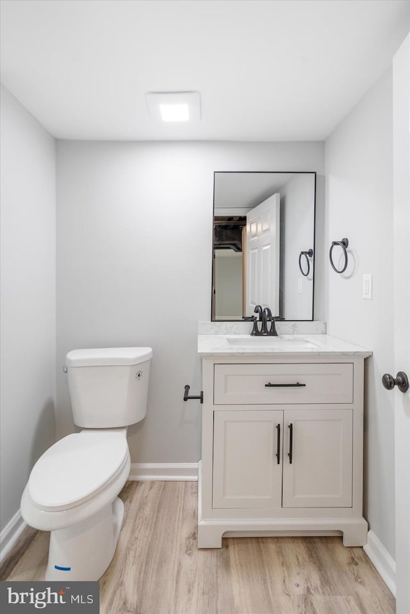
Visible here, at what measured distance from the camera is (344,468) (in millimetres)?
1621

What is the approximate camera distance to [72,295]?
220cm

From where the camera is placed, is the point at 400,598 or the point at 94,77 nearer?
the point at 400,598

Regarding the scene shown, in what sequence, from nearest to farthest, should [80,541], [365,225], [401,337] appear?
[401,337], [80,541], [365,225]

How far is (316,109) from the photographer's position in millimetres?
1817

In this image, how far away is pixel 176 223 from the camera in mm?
2186

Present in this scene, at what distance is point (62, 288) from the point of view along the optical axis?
2191 mm

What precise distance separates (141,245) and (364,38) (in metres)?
1.49

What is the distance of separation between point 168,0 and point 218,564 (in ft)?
7.22

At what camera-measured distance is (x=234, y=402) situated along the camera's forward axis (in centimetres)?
161

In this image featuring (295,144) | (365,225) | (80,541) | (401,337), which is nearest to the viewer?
(401,337)

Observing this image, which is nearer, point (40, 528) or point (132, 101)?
point (40, 528)

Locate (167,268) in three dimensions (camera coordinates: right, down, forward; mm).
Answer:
(-241, -249, 2199)

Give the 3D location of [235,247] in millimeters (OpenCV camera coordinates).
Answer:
(194, -383, 2184)

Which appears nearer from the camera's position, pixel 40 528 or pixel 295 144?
pixel 40 528

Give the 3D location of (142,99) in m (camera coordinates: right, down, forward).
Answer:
(-0.31, -1.04, 1.72)

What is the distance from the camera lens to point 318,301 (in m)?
2.22

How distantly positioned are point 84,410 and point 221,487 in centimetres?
86

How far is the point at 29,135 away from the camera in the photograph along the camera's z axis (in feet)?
6.07

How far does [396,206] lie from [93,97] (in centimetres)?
150

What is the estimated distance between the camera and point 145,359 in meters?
1.99

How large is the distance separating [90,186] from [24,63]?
0.76 m

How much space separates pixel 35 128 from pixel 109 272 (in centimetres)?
89
